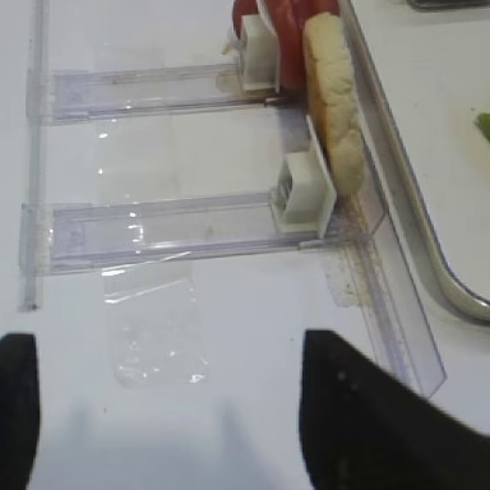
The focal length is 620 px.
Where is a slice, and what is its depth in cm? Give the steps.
Location: (331, 72)
Opposite edges: (321, 14), (345, 195)
Size in pixels = √((345 − 321)² + (195 − 14)²) = 183 px
Real size ≈ 8.6 cm
Depth = focal length × real size ÷ size in pixels = 620 × 8.6 ÷ 183 = 29.1 cm
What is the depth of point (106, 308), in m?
0.303
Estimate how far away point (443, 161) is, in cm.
34.6
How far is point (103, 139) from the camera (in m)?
0.362
